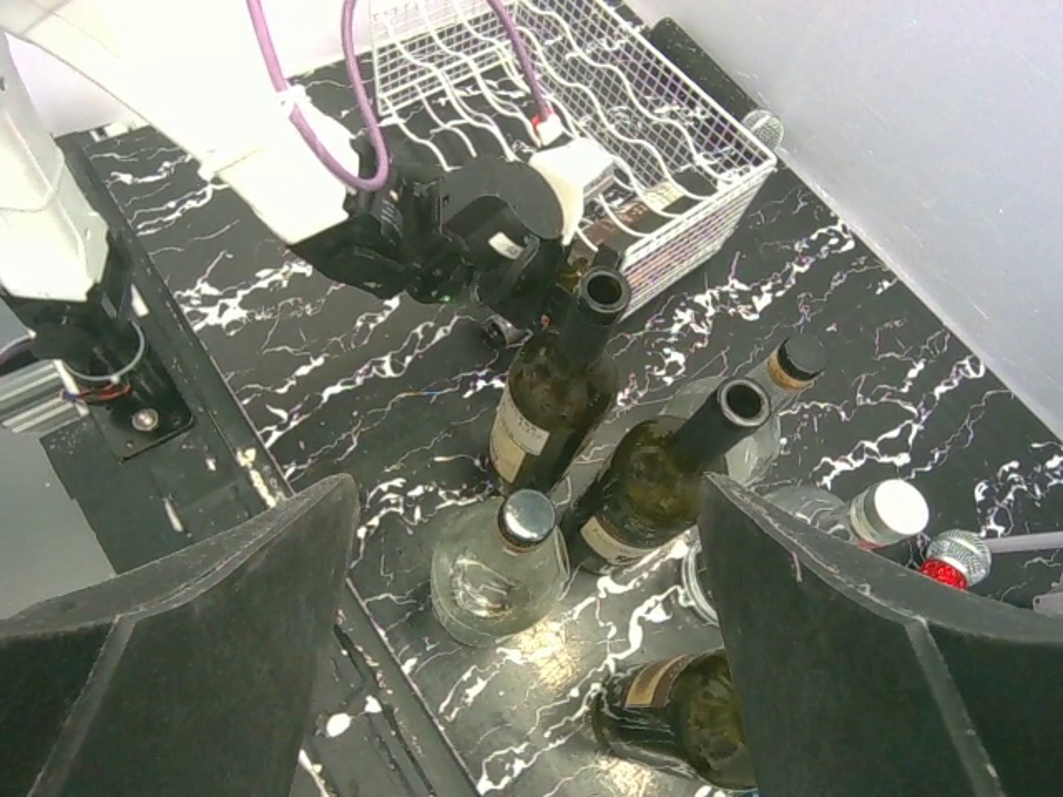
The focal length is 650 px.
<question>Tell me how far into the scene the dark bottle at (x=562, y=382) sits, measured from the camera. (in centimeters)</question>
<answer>40.4 centimeters</answer>
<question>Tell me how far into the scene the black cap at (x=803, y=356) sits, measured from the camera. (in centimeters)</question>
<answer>38.8 centimeters</answer>
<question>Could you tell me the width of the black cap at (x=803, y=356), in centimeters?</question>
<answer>2.9 centimeters</answer>
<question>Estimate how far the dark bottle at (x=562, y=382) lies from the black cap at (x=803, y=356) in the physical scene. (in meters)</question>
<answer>0.145 meters</answer>
